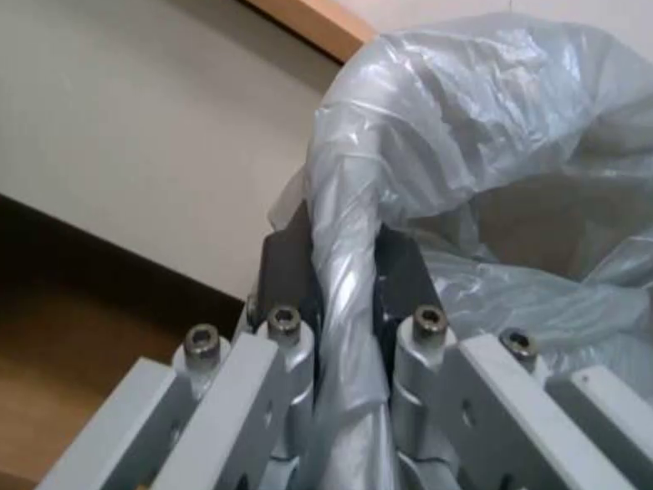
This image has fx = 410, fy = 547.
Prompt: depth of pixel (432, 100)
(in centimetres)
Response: Roughly 13.7 cm from the viewpoint.

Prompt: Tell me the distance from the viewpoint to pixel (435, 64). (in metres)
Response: It's about 0.136 m away.

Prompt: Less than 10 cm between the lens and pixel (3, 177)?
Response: Nope.

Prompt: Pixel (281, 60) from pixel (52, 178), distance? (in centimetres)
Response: Just about 14.7 cm.

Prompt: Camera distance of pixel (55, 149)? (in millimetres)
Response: It's 225 mm away.

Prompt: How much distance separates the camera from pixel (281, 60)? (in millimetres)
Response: Estimated at 222 mm.

